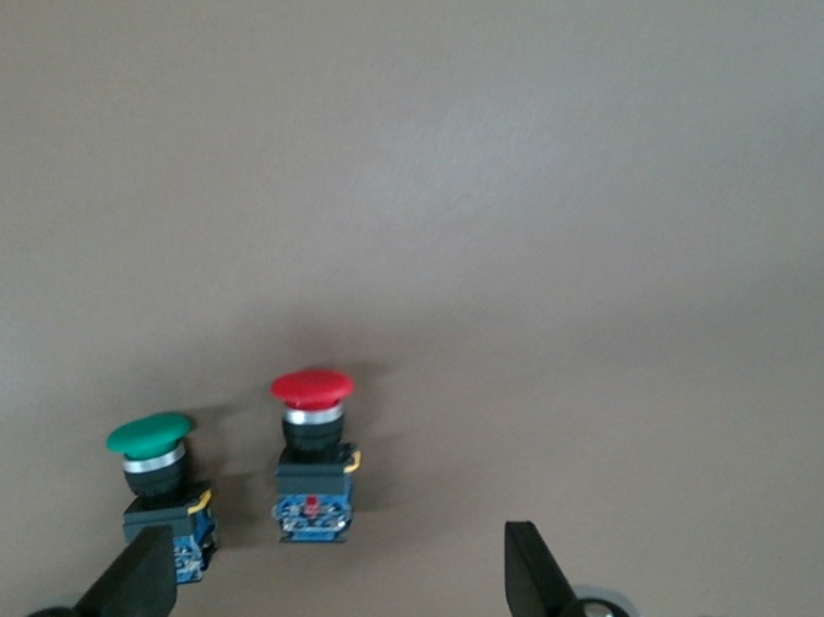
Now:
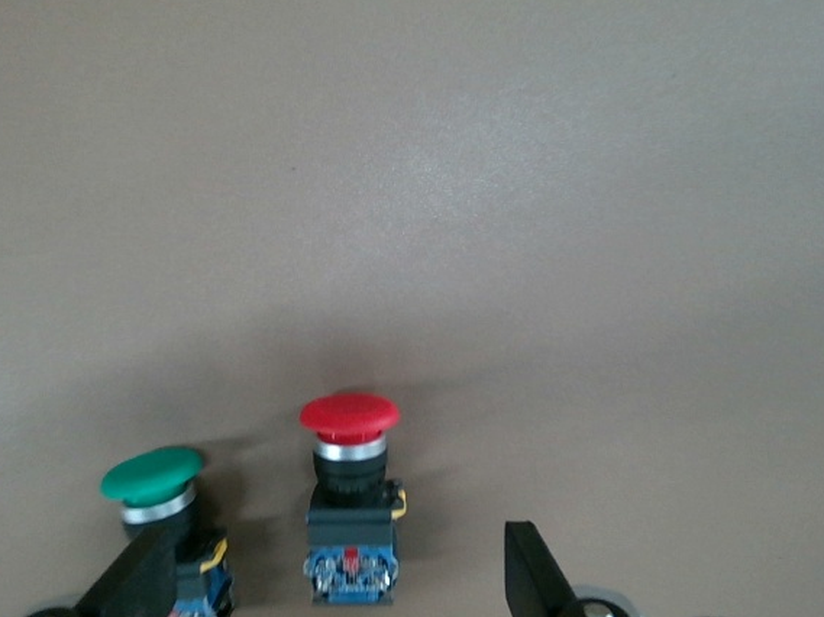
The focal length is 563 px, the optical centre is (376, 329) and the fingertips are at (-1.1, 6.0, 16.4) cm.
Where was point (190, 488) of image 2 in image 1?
[180, 446]
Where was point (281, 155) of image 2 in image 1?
[264, 165]
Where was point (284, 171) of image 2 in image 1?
[266, 179]
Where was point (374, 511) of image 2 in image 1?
[331, 466]
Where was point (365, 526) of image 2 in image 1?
[323, 478]
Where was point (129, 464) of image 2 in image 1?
[130, 426]
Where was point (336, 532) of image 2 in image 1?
[300, 483]
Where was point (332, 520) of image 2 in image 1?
[296, 473]
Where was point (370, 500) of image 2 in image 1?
[328, 457]
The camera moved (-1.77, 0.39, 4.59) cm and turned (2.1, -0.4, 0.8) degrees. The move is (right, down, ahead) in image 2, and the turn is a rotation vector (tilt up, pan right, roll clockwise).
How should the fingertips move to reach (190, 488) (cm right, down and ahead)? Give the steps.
In image 1: (180, 446)
Lens distortion: small
Without the rotation = (180, 446) rotated by (-2.1, 0.4, -0.8) degrees = (185, 470)
Shift in y = 470 - 488 = -18 px
Pixels from centre = 470 - 329 = 141 px
Depth = (focal length * move down - pixels from centre * move ahead) / shift = (563 * 0.39 - 141 * 4.59) / (-18) = (219.57 - 647.19) / (-18) = -427.62 / (-18) = 23.8 cm
Right of the camera = (x - centre x) * depth / focal length = (190 - 376) * 23.8 / 563 = -7.9 cm
Down from the camera = (y - centre y) * depth / focal length = (488 - 329) * 23.8 / 563 = 6.7 cm
Offset = (right, down, depth) - fingertips = (-7.9, 6.7, 23.8) - (-1.1, 6.0, 16.4) = (-6.8, 0.7, 7.4) cm
Between the fingers? no
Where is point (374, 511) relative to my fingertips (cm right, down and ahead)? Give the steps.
In image 1: (331, 466)
Lens distortion: small
Without the rotation = (331, 466) rotated by (-2.1, 0.4, -0.8) degrees = (337, 489)
Shift in x = 337 - 374 = -37 px
Pixels from centre = 337 - 376 = -39 px
Depth = (focal length * move right - pixels from centre * move ahead) / shift = (563 * (-1.77) - (-39) * 4.59) / (-37) = (-996.51 - (-179.01)) / (-37) = -817.5 / (-37) = 22.1 cm
Right of the camera = (x - centre x) * depth / focal length = (374 - 376) * 22.1 / 563 = -0.1 cm
Down from the camera = (y - centre y) * depth / focal length = (511 - 329) * 22.1 / 563 = 7.1 cm
Offset = (right, down, depth) - fingertips = (-0.1, 7.1, 22.1) - (-1.1, 6.0, 16.4) = (1.0, 1.1, 5.7) cm
Between the fingers? no
